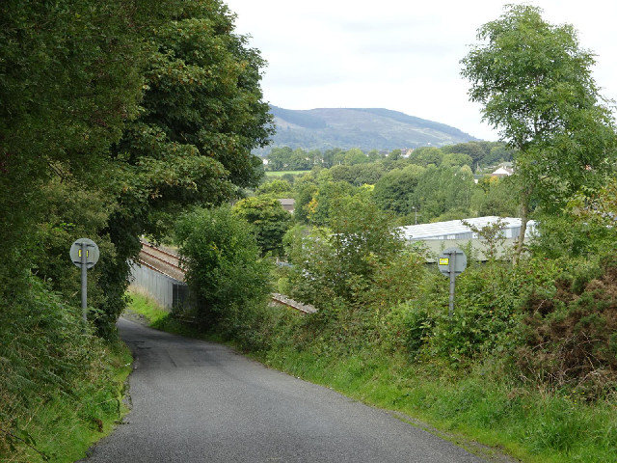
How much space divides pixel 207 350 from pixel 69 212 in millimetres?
11156

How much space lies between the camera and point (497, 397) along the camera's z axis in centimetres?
1036

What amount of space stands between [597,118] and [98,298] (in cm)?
2358

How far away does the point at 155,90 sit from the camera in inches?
827

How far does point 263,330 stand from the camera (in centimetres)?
2445

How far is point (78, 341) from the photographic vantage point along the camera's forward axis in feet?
39.3

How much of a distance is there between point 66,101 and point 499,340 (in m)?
7.91

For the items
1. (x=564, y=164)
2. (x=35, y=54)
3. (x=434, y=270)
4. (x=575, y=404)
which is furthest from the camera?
(x=564, y=164)

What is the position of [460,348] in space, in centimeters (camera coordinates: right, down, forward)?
(270, 208, 1293)

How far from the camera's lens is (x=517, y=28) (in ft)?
111

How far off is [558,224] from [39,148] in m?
26.6

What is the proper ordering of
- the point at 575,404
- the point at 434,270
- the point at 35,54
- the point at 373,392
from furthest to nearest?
the point at 434,270, the point at 373,392, the point at 575,404, the point at 35,54

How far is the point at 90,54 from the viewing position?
675 cm

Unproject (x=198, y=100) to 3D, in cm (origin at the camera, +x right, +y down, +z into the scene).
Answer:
(-338, -400, 2227)

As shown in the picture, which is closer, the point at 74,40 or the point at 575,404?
the point at 74,40

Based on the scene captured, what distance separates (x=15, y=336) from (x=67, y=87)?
4.13 metres

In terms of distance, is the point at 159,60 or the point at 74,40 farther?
the point at 159,60

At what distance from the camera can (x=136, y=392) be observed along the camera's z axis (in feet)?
49.6

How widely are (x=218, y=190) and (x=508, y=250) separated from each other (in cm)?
950

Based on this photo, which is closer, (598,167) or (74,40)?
(74,40)

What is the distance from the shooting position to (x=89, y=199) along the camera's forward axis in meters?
17.0

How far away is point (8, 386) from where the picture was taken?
8.11 meters

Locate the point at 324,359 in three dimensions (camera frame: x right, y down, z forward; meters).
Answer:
(0.40, 3.20, 18.23)
